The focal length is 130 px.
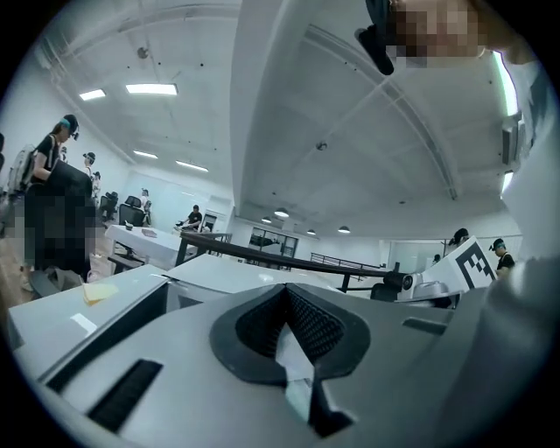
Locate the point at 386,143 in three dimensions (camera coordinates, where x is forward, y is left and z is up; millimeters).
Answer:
(2077, -2179, 1582)

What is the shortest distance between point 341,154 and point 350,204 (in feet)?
8.209

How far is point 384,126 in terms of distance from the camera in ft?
5.703

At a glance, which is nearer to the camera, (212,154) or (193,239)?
(193,239)

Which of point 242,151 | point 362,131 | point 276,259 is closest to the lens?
point 276,259

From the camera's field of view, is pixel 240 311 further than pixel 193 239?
No

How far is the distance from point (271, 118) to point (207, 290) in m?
2.966

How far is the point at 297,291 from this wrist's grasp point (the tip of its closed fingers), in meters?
0.019

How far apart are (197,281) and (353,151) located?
342.4 centimetres

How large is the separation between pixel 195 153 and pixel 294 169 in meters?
3.441

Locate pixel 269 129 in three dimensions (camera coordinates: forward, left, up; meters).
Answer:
(2.520, 0.268, 1.952)

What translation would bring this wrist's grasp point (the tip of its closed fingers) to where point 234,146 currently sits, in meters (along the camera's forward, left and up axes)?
(1.408, 0.619, 1.003)

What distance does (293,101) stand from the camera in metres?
1.810

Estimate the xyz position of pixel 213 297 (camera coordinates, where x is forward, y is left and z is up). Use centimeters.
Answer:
(18.8, 11.5, -13.2)

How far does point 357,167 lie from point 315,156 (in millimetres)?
1152

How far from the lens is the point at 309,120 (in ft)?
7.021

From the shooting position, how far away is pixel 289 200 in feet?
17.399

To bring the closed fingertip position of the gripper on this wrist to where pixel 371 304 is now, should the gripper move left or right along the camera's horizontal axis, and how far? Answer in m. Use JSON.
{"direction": "right", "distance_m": 0.043}

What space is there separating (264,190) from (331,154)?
114.01 inches

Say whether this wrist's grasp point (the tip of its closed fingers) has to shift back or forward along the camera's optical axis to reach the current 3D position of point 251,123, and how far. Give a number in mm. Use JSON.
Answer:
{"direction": "forward", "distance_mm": 1035}

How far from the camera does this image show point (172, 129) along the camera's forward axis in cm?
270.0

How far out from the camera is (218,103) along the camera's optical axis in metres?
2.074

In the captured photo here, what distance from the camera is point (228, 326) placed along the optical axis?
4.7 cm

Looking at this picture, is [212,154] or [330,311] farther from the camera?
[212,154]

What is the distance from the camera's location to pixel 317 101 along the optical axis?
172.3 cm

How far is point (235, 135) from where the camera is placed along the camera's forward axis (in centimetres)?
130.0

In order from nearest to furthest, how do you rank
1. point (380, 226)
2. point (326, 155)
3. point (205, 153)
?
point (326, 155) → point (205, 153) → point (380, 226)
